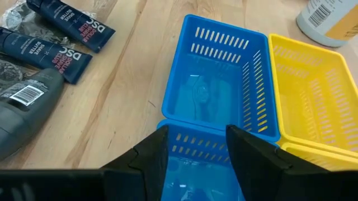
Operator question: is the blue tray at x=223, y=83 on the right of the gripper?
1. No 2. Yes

2

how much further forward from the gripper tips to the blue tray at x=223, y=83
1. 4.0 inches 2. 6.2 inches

2

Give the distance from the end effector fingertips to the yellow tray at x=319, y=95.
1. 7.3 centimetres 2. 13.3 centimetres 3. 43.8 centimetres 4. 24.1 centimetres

4

